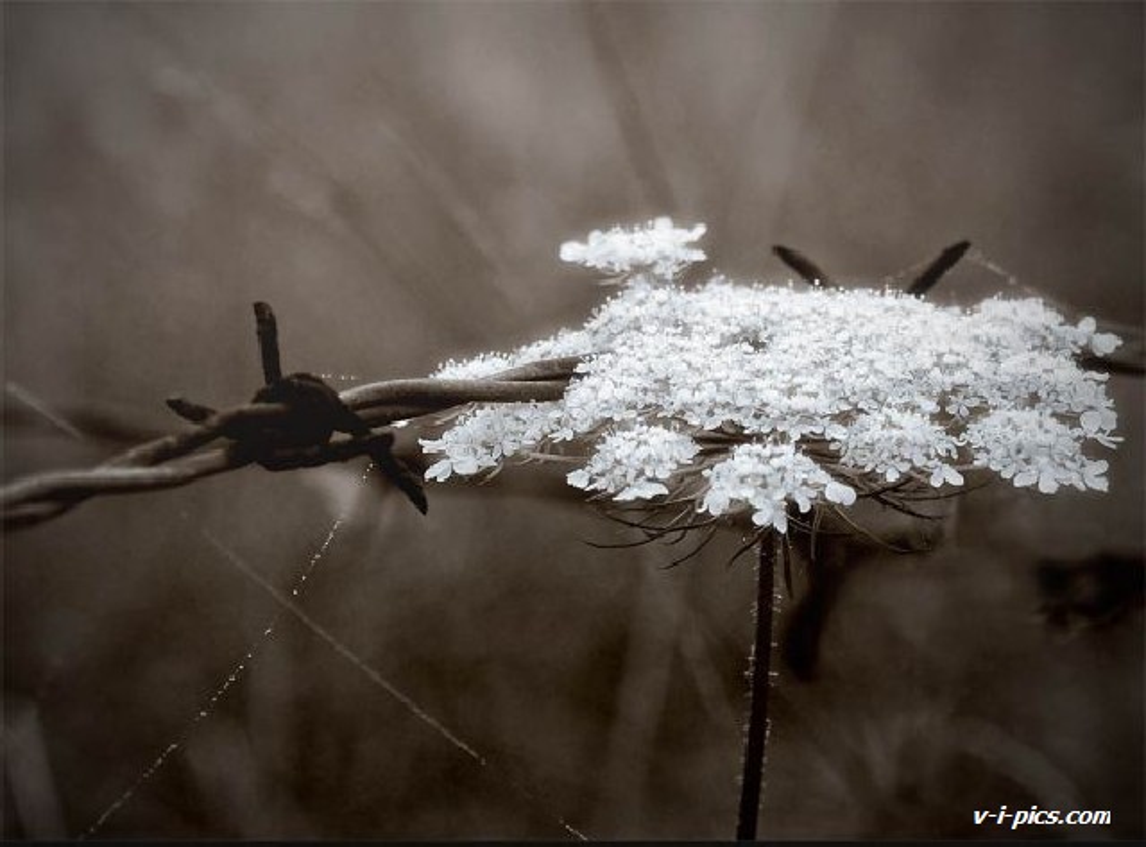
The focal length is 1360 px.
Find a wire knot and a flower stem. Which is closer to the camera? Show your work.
Wire knot: at (299, 421), depth ≈ 16.5 cm
Flower stem: at (758, 699), depth ≈ 18.6 cm
Compare the depths: 16.5 < 18.6
Closer to the camera: wire knot
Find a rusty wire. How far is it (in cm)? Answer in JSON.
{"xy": [323, 448], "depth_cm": 16.6}
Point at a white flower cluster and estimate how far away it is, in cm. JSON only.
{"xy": [794, 391], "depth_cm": 16.8}
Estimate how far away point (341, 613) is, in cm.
23.0
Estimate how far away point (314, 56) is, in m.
0.23
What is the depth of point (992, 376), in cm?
17.3
